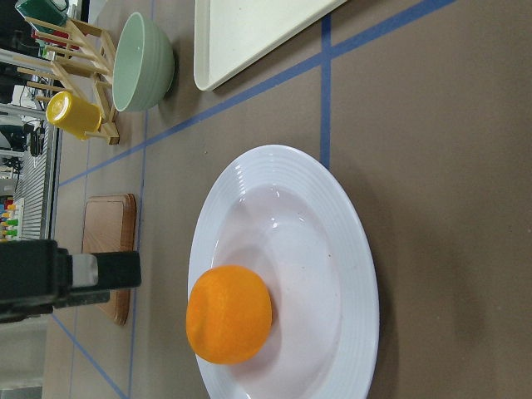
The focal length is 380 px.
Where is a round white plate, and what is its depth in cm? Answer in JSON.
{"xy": [278, 218], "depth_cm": 31.1}
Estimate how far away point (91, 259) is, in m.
0.26
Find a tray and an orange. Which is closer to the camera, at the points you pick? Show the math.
Tray: pixel (235, 31), depth ≈ 40.6 cm
Orange: pixel (229, 303), depth ≈ 29.3 cm
Comparison: 29.3 < 40.6
Answer: orange
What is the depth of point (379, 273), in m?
0.24
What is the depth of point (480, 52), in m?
0.20
